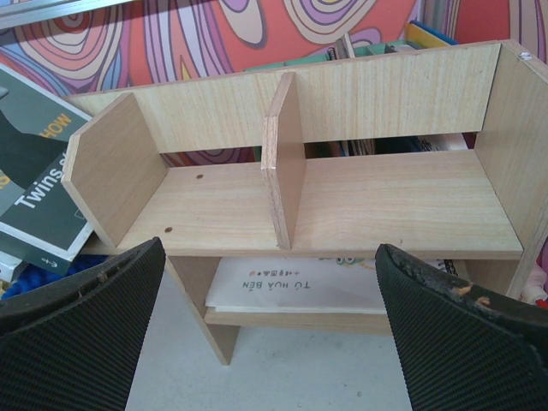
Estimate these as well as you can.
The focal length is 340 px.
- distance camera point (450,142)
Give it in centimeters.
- Looks like 42.8 centimeters.
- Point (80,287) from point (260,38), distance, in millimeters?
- About 648 millimeters, straight-line.
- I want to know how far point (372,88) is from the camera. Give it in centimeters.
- The depth is 32.8 centimeters.
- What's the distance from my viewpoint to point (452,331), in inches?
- Roughly 3.5 inches.
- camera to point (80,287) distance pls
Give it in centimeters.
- Estimated at 8.9 centimeters.
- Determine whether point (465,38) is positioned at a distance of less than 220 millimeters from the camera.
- no
